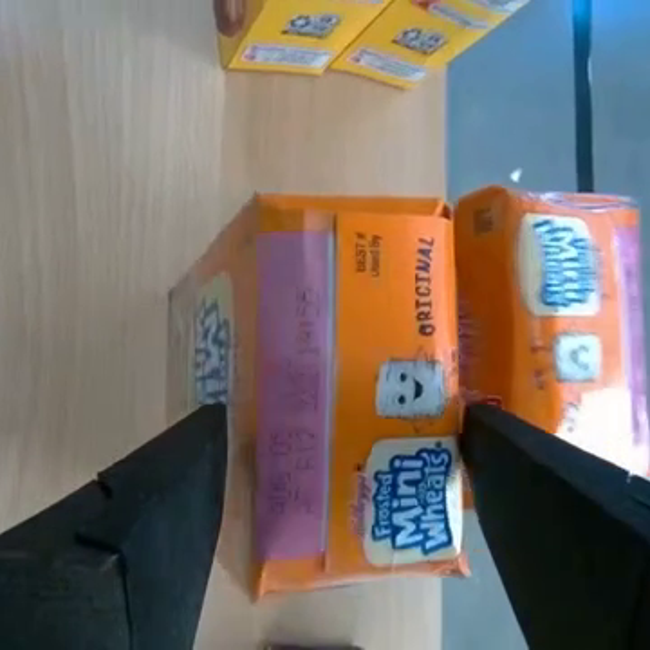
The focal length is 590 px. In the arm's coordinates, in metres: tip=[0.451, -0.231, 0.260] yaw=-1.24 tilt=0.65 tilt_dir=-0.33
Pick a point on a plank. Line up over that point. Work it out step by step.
Plank: at (123, 145)
Spot straight below the gripper: (352, 425)
Offset right in the image ≈ -0.029 m
Offset up in the image ≈ 0.095 m
Image right, in the arm's axes = (cos(yaw), sin(yaw)) = (cos(-1.24), sin(-1.24)) = (0.325, -0.946)
Image up, in the arm's axes = (-sin(yaw), cos(yaw)) = (0.946, 0.325)
Move = offset right × image right + offset up × image up = -0.029 × (0.325, -0.946) + 0.095 × (0.946, 0.325) = (0.080, 0.058) m
Target = tip + move = (0.451, -0.231) + (0.080, 0.058) = (0.531, -0.173) m
Length of the move = √(0.080² + 0.058²) = 0.099 m
Lined up to begin with (within 0.02 m)? 0.099 ≥ 0.02, so no
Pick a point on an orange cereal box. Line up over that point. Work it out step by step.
Orange cereal box: at (315, 298)
Spot straight below the gripper: (352, 425)
Offset right in the image ≈ -0.012 m
Offset up in the image ≈ 0.021 m
Image right, in the arm's axes = (cos(yaw), sin(yaw)) = (cos(-1.24), sin(-1.24)) = (0.325, -0.946)
Image up, in the arm's axes = (-sin(yaw), cos(yaw)) = (0.946, 0.325)
Move = offset right × image right + offset up × image up = -0.012 × (0.325, -0.946) + 0.021 × (0.946, 0.325) = (0.016, 0.018) m
Target = tip + move = (0.451, -0.231) + (0.016, 0.018) = (0.467, -0.213) m
Length of the move = √(0.016² + 0.018²) = 0.024 m
Lined up to begin with (within 0.02 m)? 0.024 ≥ 0.02, so no
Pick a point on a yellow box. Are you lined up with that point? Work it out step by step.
Yellow box: at (278, 35)
Spot straight below the gripper: (352, 425)
Offset right in the image ≈ 0.020 m (measured in the arm's xy plane; from this camera angle, the point appears left of the landing spot)
Offset up in the image ≈ 0.136 m
Image right, in the arm's axes = (cos(yaw), sin(yaw)) = (cos(-1.24), sin(-1.24)) = (0.325, -0.946)
Image up, in the arm's axes = (-sin(yaw), cos(yaw)) = (0.946, 0.325)
Move = offset right × image right + offset up × image up = 0.020 × (0.325, -0.946) + 0.136 × (0.946, 0.325) = (0.135, 0.025) m
Target = tip + move = (0.451, -0.231) + (0.135, 0.025) = (0.586, -0.206) m
Length of the move = √(0.135² + 0.025²) = 0.137 m
Lined up (within 0.02 m)? 0.137 ≥ 0.02, so no
